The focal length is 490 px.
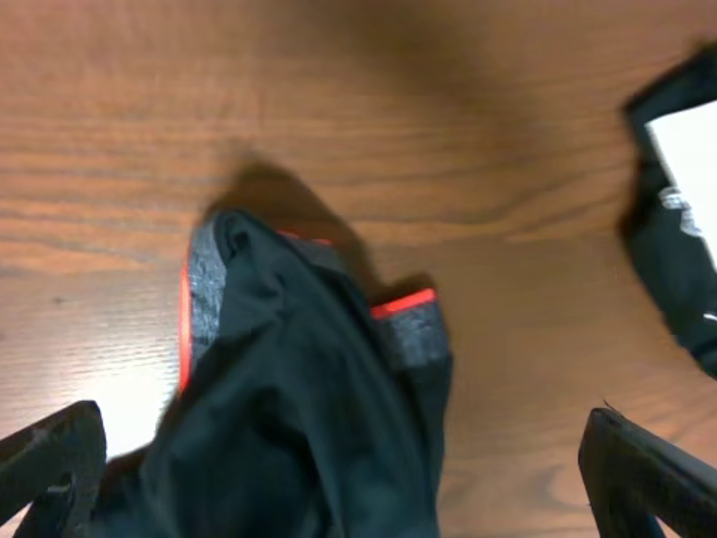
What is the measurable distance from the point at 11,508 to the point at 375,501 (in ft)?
0.900

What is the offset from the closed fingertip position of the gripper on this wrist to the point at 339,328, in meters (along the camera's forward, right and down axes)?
(0.202, -0.008, 0.002)

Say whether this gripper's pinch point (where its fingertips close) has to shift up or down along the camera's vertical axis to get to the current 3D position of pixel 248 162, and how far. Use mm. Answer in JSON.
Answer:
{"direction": "up", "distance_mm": 104}

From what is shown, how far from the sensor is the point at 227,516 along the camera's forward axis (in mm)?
286

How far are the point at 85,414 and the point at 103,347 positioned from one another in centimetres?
24.1

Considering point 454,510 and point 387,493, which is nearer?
point 387,493

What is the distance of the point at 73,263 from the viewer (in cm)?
29.2

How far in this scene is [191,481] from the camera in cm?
28.3

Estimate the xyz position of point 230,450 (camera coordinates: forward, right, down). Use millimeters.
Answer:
(289, -77, 109)

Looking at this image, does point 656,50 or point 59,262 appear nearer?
point 59,262

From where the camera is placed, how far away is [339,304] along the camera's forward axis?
0.975ft

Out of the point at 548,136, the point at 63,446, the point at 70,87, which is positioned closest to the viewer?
the point at 63,446

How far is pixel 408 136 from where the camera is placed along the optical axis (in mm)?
335

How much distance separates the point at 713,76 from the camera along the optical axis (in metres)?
0.368

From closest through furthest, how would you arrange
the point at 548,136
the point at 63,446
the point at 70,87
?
the point at 63,446, the point at 70,87, the point at 548,136

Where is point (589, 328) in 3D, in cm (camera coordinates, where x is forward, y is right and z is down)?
(38.3, 18.0, 4.6)

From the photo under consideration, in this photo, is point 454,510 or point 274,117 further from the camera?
point 454,510

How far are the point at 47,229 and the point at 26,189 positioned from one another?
2.6 centimetres

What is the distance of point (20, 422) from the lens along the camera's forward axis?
29.3cm

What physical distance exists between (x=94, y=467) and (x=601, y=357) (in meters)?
0.386

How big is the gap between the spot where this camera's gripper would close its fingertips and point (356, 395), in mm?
214

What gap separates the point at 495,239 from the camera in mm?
357

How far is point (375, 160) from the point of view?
331mm

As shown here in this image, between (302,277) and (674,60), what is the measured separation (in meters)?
0.335

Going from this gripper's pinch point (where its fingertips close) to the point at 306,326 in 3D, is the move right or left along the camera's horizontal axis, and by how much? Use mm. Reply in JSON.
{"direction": "left", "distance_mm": 28}

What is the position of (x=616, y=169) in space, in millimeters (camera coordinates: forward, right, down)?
(375, 197, -76)
